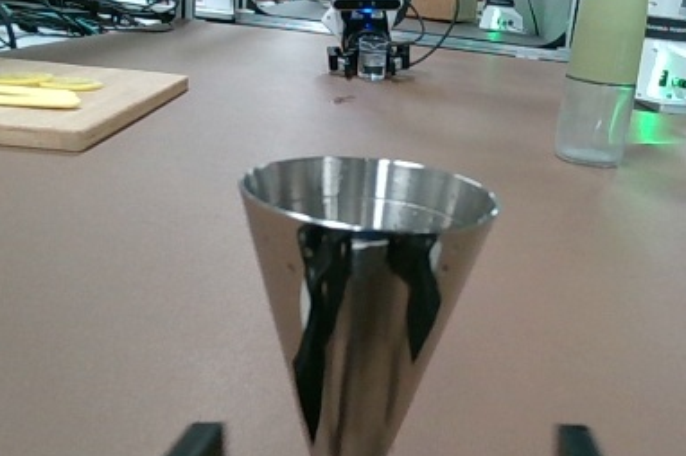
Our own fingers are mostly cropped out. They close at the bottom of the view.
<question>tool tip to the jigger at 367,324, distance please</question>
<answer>63 millimetres</answer>
